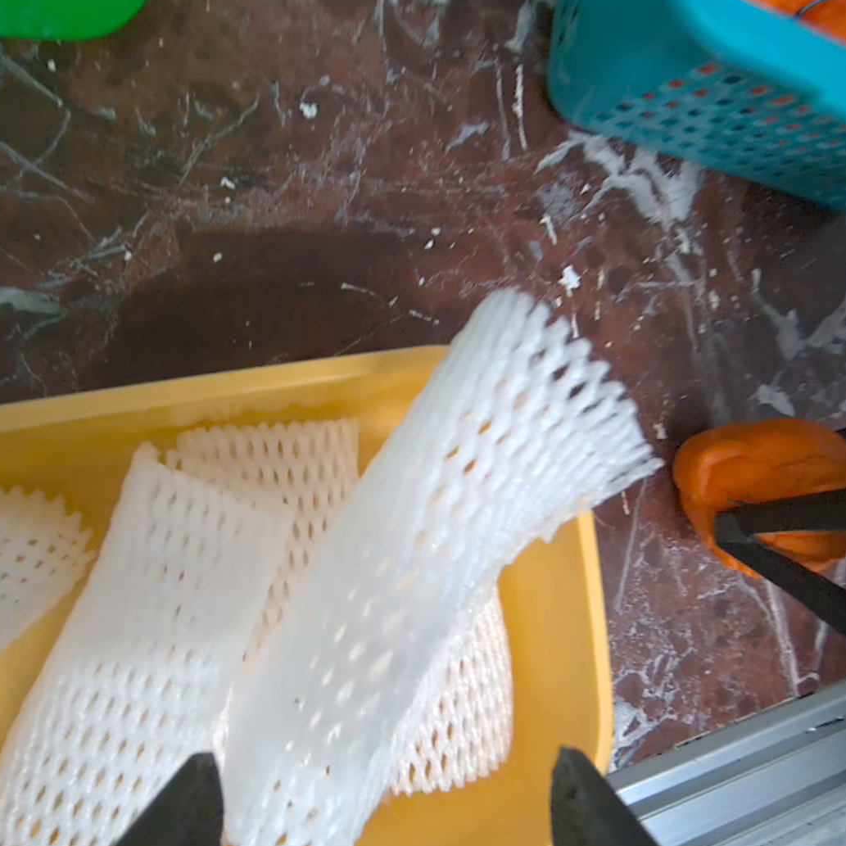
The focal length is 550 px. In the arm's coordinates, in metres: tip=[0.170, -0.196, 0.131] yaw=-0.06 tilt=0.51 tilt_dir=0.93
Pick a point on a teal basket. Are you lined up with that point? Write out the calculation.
Teal basket: at (684, 70)
Where the gripper would land: (339, 694)
Gap right in the picture ≈ 0.114 m
Gap up in the picture ≈ 0.162 m
Picture right, in the arm's axes = (cos(yaw), sin(yaw)) = (cos(-0.06), sin(-0.06)) = (0.998, -0.060)
Picture up, in the arm's axes = (-sin(yaw), cos(yaw)) = (0.060, 0.998)
Move = gap right * picture right + gap up * picture up = 0.114 * (0.998, -0.060) + 0.162 * (0.060, 0.998) = (0.123, 0.155) m
New position = tip + move = (0.170, -0.196) + (0.123, 0.155) = (0.293, -0.041) m
Length of the move = sqrt(0.123^2 + 0.155^2) = 0.198 m
Lined up (within 0.02 m)? 0.198 >= 0.02, so no
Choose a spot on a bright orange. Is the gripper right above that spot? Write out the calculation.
Bright orange: at (771, 459)
Where the gripper would land: (339, 694)
Gap right in the picture ≈ 0.187 m
Gap up in the picture ≈ 0.047 m
Picture right, in the arm's axes = (cos(yaw), sin(yaw)) = (cos(-0.06), sin(-0.06)) = (0.998, -0.060)
Picture up, in the arm's axes = (-sin(yaw), cos(yaw)) = (0.060, 0.998)
Move = gap right * picture right + gap up * picture up = 0.187 * (0.998, -0.060) + 0.047 * (0.060, 0.998) = (0.189, 0.036) m
New position = tip + move = (0.170, -0.196) + (0.189, 0.036) = (0.359, -0.160) m
Length of the move = sqrt(0.189^2 + 0.036^2) = 0.192 m
Lined up (within 0.02 m)? 0.192 >= 0.02, so no
